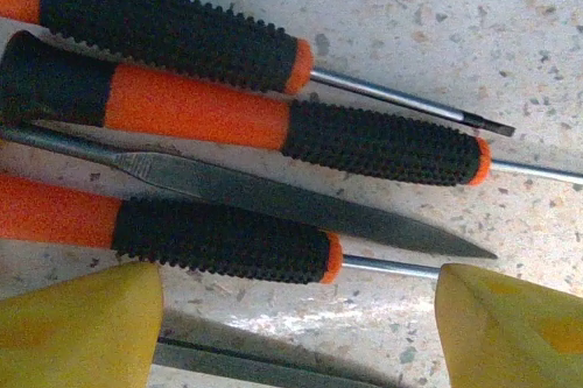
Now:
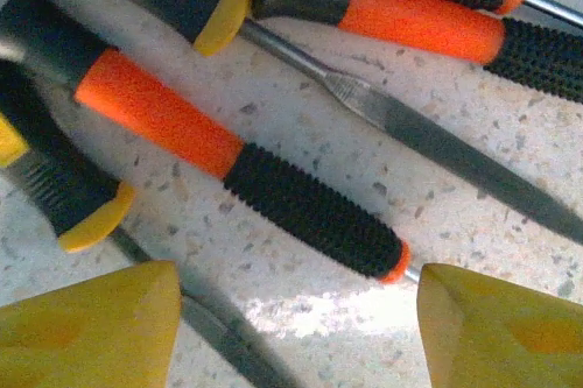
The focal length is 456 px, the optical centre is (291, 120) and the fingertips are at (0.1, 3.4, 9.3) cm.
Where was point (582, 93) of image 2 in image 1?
[393, 168]
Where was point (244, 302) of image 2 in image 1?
out of view
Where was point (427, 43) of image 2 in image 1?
[209, 133]
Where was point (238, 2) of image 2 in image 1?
out of view
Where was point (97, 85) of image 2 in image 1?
out of view
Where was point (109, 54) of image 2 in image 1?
out of view
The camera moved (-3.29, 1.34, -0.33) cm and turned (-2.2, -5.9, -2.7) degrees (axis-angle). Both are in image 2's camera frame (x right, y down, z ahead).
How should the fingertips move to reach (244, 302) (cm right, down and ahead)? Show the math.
Same point in image 1: out of view, so can't triangulate
Estimated depth ≈ 11.0 cm
Right of the camera = (x - centre x) × depth / focal length = (244 - 291) × 11.0 / 456 = -1.1 cm
Down from the camera = (y - centre y) × depth / focal length = (302 - 120) × 11.0 / 456 = 4.4 cm
From the fingertips = (right, down, depth) - fingertips = (-1.1, 4.4, 11.0) - (0.1, 3.4, 9.3) = (-1.2, 1.0, 1.7) cm
If I closed now, would that point be between the fingertips? maybe
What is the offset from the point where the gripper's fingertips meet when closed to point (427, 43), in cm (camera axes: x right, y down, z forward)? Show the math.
Same point in image 1: (209, 133)
Lens distortion: small
Without the rotation = (209, 133) rotated by (2.2, 5.9, 2.7) degrees = (257, 113)
Disparity in x = 257 - 427 = -170 px
Pixels from centre = 257 - 291 = -34 px
Depth = (focal length × move right - pixels from centre × move ahead) / disparity = (456 × (-3.29) - (-34) × (-0.33)) / (-170) = (-1500.24 - 11.22) / (-170) = -1511.46 / (-170) = 8.9 cm
Right of the camera = (x - centre x) × depth / focal length = (427 - 291) × 8.9 / 456 = 2.7 cm
Down from the camera = (y - centre y) × depth / focal length = (43 - 120) × 8.9 / 456 = -1.5 cm
From the fingertips = (right, down, depth) - fingertips = (2.7, -1.5, 8.9) - (0.1, 3.4, 9.3) = (2.6, -4.9, -0.4) cm
If I closed now, would that point be between the fingertips? no
